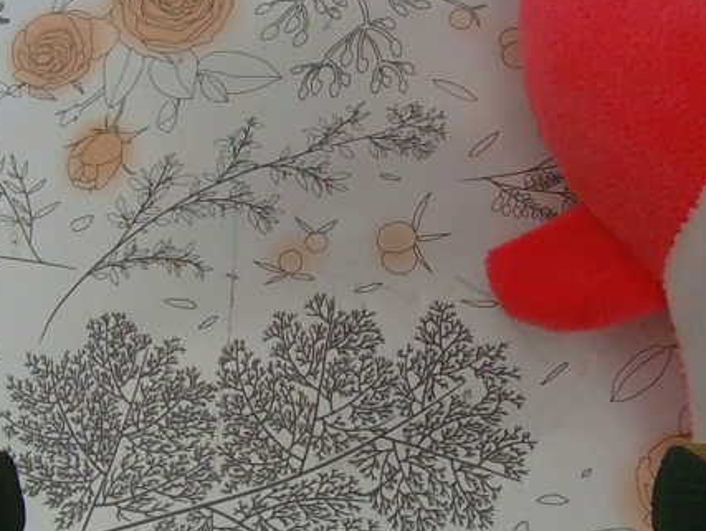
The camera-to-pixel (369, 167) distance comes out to nineteen centimetres.
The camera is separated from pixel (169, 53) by twenty centimetres.
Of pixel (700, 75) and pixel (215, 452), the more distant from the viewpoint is pixel (215, 452).
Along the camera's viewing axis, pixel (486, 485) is seventeen centimetres out.
